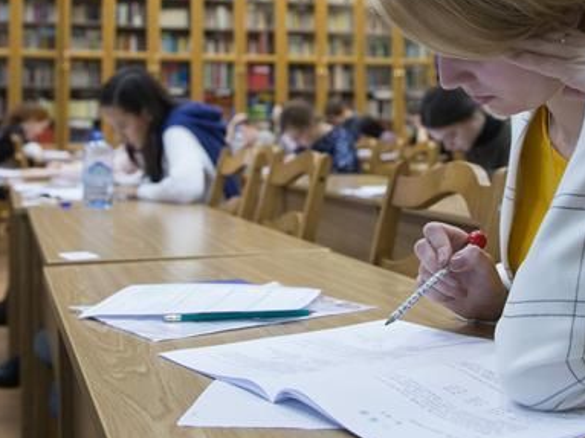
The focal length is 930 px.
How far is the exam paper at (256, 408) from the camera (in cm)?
74.5
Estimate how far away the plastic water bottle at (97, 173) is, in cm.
294.1
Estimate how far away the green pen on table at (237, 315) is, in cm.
112.9
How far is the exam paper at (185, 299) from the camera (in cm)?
122.6
